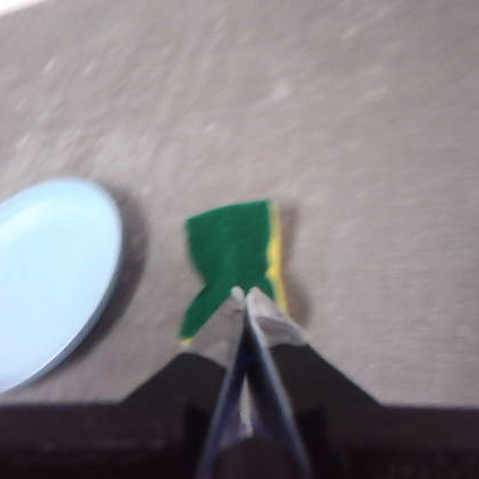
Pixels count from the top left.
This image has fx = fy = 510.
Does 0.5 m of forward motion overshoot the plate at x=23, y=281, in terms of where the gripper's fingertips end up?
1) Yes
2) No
1

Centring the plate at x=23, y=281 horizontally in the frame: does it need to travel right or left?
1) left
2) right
2

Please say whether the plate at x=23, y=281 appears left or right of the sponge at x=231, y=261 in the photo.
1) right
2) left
2

